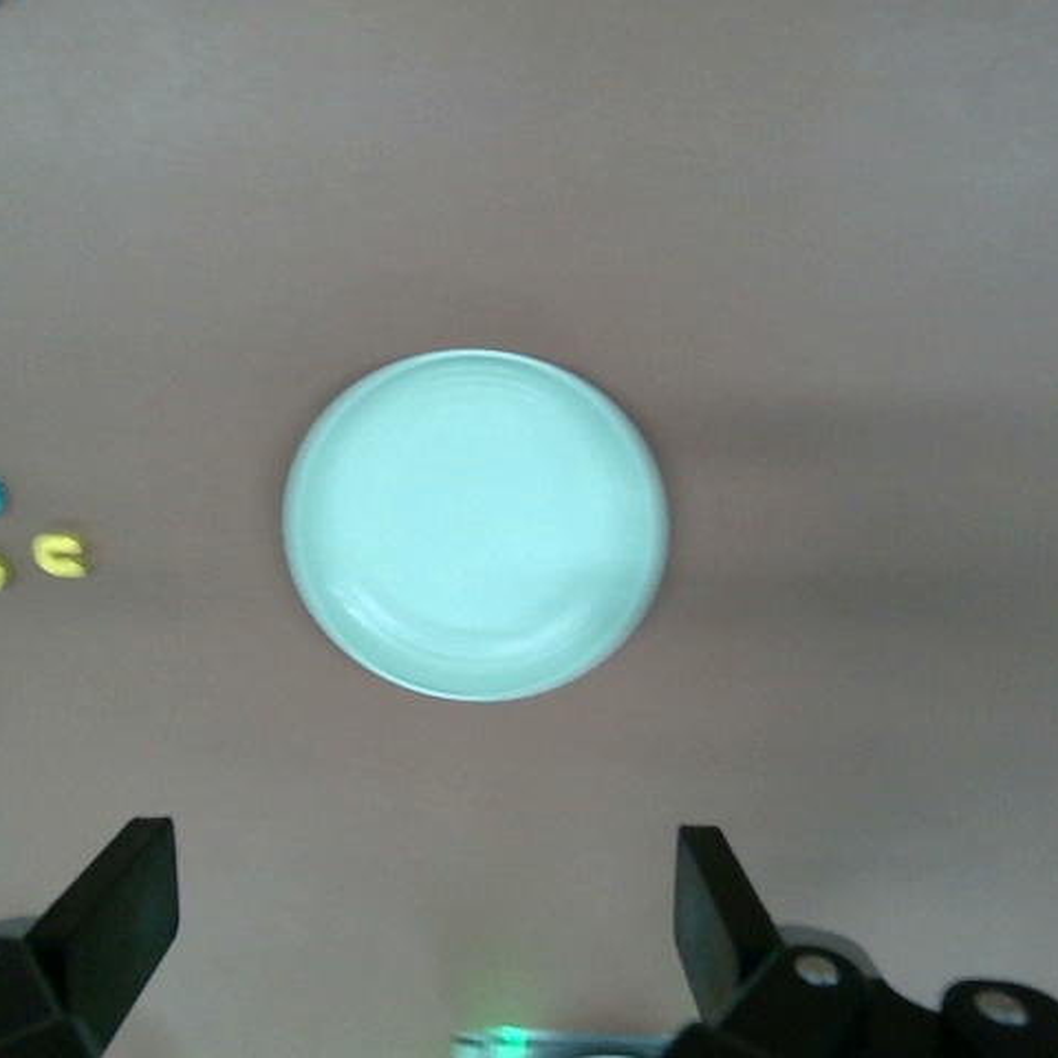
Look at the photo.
The range from the camera to the blue plate at x=477, y=501 is 0.468 m.
The blue plate at x=477, y=501 is roughly 0.203 m across.
